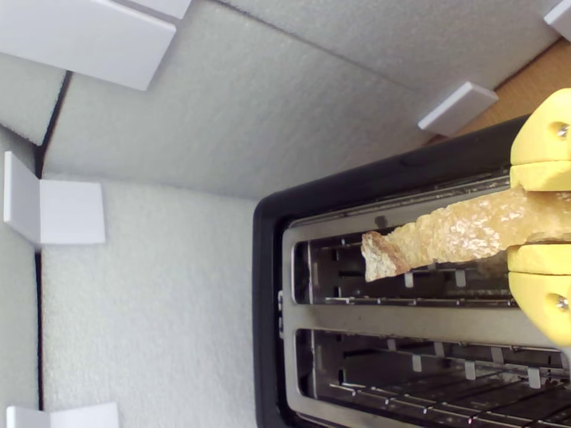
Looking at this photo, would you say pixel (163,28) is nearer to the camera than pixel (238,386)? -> yes
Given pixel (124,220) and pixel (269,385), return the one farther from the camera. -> pixel (124,220)
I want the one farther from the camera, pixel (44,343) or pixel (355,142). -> pixel (355,142)
